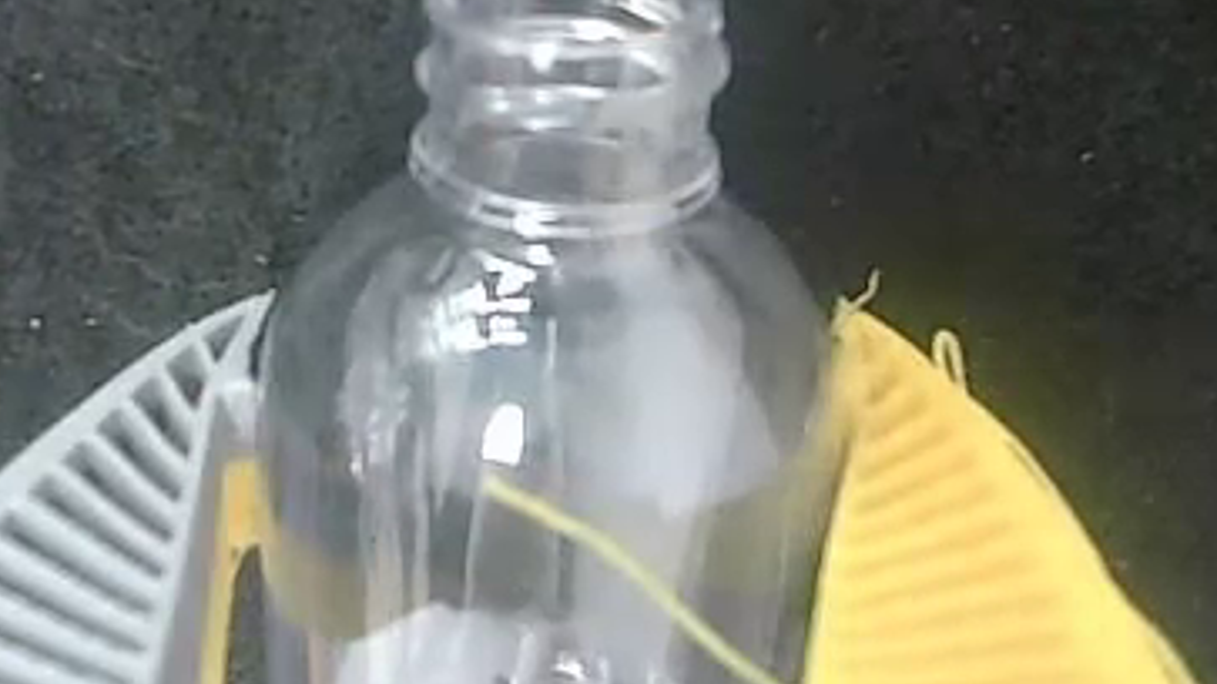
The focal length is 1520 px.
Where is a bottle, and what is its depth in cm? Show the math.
Pixel: (554, 454)
Endpoints: (263, 449), (836, 449)
Apparent span = 836 - 263 = 573 px
Actual span: about 4.1 cm
Distance = focal length * actual span / apparent span = 1520 * 4.1 / 573 = 10.9 cm
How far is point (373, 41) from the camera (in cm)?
12.9
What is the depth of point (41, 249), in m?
0.135
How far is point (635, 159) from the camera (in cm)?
10.4
